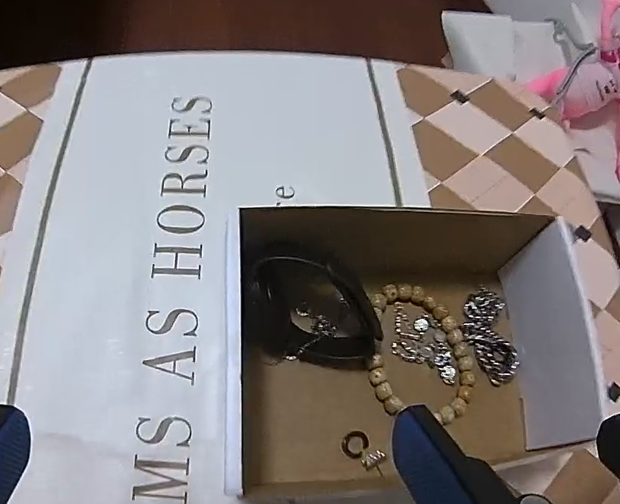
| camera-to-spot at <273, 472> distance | 9 in. |
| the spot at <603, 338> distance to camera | 11 in. |
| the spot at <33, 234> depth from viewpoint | 10 in. |
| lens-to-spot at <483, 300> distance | 11 in. |
